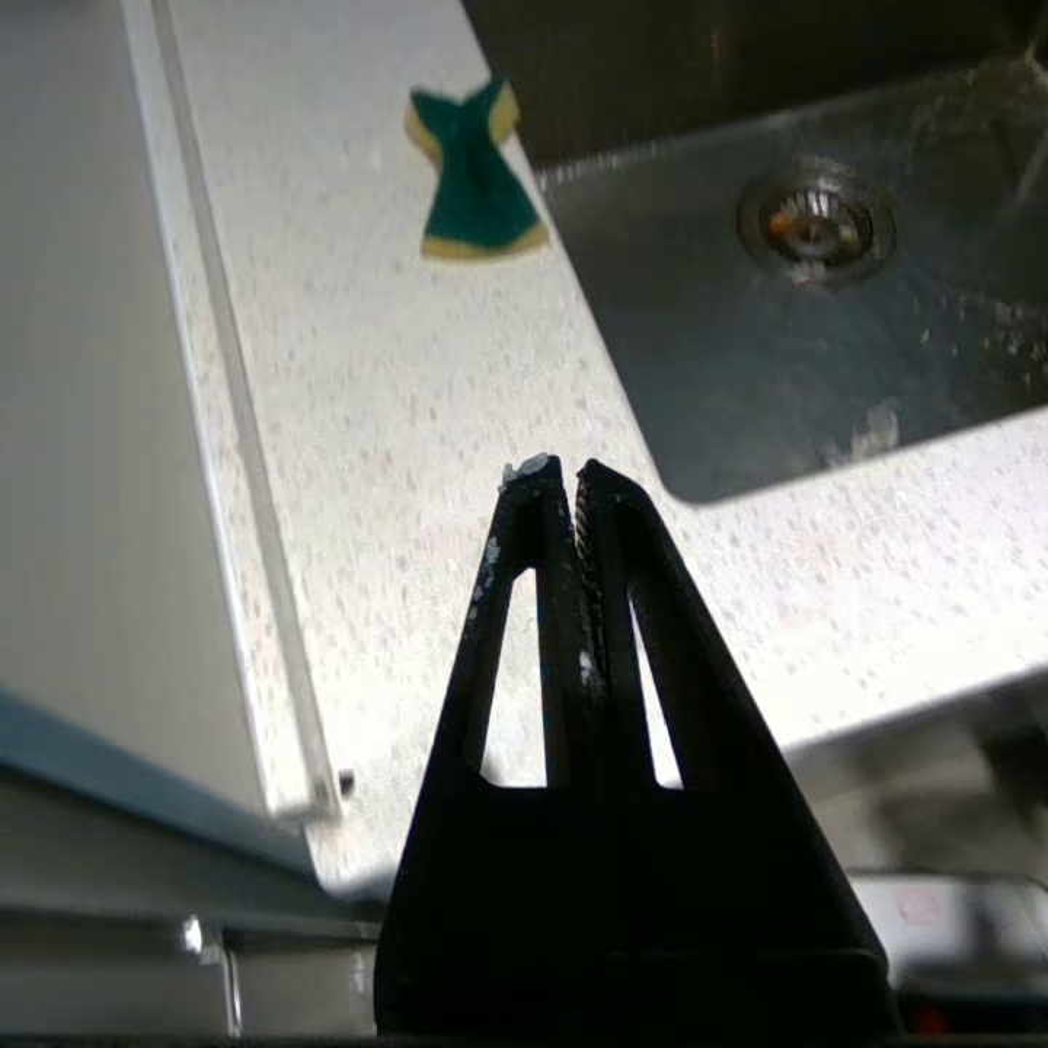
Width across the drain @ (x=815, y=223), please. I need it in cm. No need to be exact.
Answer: 11
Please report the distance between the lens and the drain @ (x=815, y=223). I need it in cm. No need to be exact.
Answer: 72
